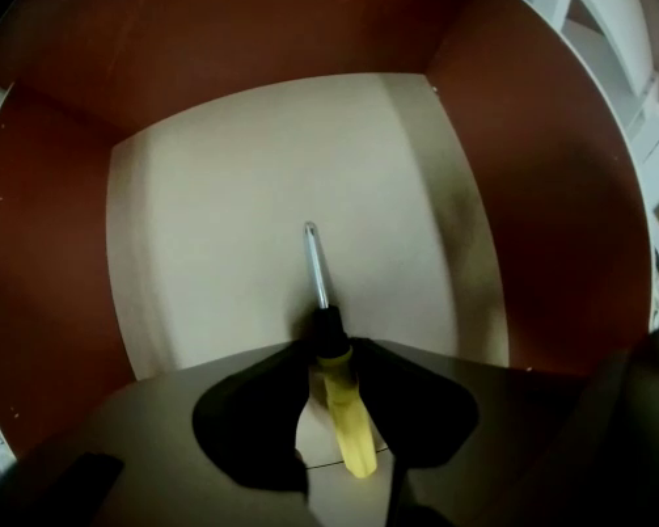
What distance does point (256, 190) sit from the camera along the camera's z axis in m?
0.10

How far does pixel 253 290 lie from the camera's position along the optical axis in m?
0.10

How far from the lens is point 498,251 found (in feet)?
0.37

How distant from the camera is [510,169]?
84 millimetres

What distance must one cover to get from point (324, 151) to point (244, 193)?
0.05m

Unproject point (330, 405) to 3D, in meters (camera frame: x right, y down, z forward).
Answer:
(0.000, 0.086, 0.106)

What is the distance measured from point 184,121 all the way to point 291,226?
11.2 cm

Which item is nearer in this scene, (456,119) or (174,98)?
(174,98)

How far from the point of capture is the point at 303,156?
10.6 centimetres

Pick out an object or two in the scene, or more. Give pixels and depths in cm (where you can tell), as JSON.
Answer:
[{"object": "screwdriver", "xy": [347, 424], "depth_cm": 10.5}, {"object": "open drawer", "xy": [532, 182]}]

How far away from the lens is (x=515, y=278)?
0.10m

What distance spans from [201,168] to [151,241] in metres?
0.06

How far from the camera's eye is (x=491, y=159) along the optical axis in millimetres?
94

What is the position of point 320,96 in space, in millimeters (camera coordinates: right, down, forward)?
(-7, -112, 106)

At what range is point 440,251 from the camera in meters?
0.11

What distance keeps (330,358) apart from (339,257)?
0.181 ft
